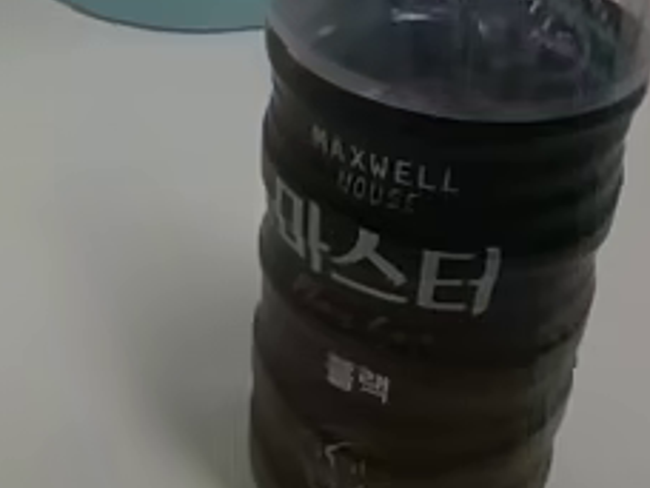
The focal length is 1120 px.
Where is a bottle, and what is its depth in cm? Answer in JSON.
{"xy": [460, 61], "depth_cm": 17.5}
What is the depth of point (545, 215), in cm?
19.0
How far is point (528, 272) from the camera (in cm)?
19.6
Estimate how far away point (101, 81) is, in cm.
42.0
